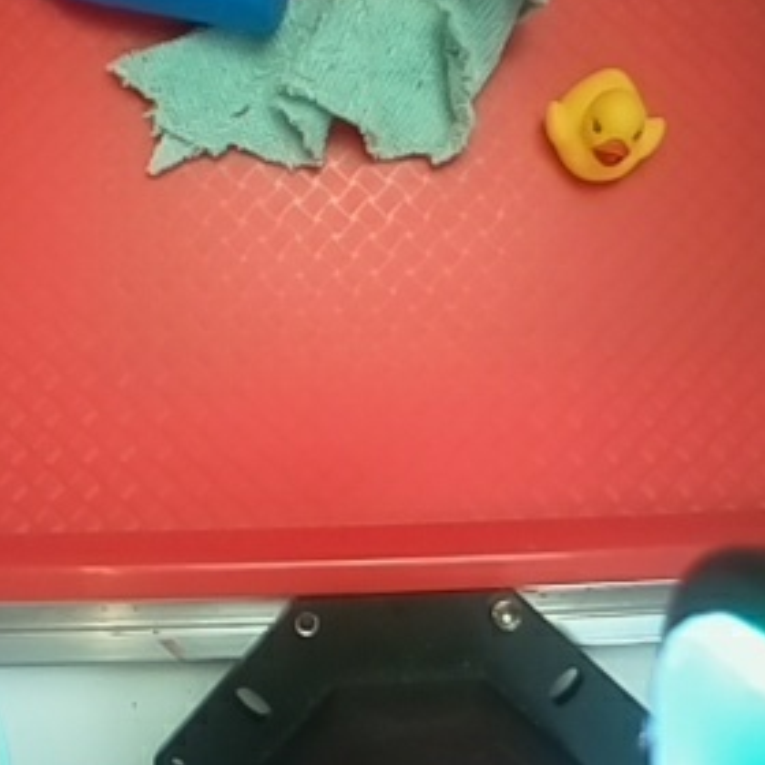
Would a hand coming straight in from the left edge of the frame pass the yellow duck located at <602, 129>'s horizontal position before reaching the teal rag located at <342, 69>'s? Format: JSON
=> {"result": "no"}
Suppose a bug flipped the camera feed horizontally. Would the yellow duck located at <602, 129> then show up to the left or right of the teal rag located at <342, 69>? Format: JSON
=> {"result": "left"}
